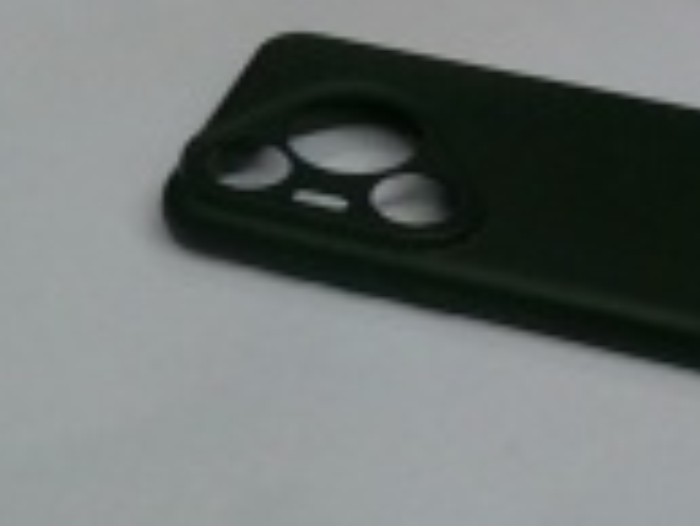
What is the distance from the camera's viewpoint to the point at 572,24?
12.46 inches

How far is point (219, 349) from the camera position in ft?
0.729

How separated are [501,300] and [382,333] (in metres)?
0.024

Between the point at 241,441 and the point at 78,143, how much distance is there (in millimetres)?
96

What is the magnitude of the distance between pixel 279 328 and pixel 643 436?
0.070 meters

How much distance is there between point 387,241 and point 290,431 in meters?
0.044

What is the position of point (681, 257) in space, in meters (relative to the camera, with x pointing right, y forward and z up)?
(0.065, 0.232, 0.001)

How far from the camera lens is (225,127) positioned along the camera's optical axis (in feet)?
0.827

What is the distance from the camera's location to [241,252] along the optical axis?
238 mm

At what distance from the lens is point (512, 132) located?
0.852 ft

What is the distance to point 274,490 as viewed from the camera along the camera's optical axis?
0.199 metres

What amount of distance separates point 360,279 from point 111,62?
10.1 cm

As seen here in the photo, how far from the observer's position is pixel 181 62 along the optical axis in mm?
294

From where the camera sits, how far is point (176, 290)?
0.765ft

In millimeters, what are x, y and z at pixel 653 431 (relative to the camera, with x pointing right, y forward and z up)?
(54, 212, -30)

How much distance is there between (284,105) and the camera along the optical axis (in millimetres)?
262

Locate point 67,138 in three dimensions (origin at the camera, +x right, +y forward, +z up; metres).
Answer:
(-0.065, 0.269, 0.029)

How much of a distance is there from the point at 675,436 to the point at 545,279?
3.8 centimetres
